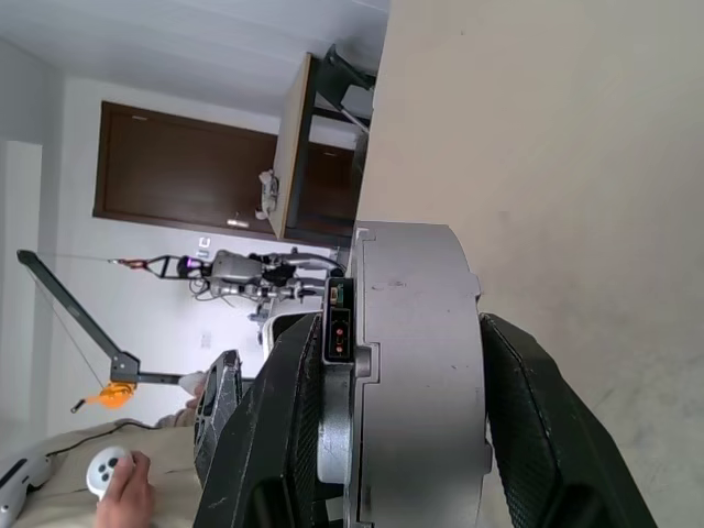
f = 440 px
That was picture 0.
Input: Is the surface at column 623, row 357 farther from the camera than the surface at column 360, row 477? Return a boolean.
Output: true
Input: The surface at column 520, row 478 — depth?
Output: roughly 7.1 cm
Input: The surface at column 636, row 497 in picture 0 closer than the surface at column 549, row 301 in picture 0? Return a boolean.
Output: true
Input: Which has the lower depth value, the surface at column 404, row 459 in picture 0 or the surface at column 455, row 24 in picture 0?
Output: the surface at column 404, row 459 in picture 0
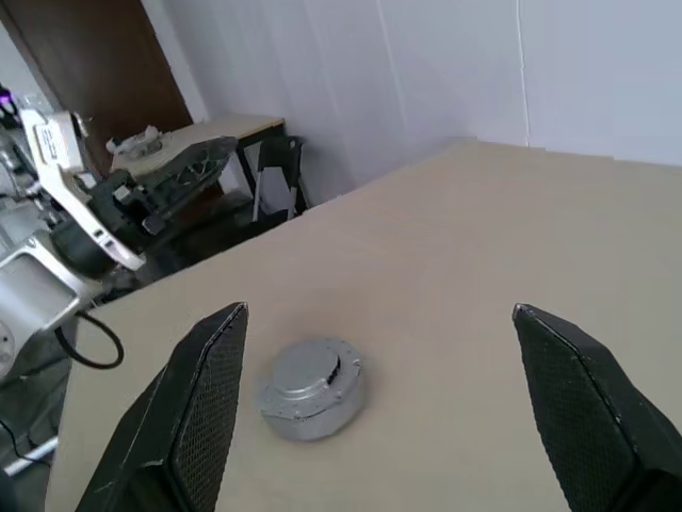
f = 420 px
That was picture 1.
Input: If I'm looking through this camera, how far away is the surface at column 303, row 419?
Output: roughly 29.1 cm
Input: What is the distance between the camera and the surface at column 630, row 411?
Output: roughly 6.7 cm
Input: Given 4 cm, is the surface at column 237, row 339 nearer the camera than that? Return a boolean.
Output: false
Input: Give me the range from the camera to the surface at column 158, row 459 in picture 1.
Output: roughly 6.0 cm
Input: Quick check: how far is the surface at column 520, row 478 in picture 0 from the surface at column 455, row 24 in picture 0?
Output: roughly 41.4 cm
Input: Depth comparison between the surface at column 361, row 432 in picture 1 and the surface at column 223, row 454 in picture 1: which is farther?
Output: the surface at column 361, row 432 in picture 1
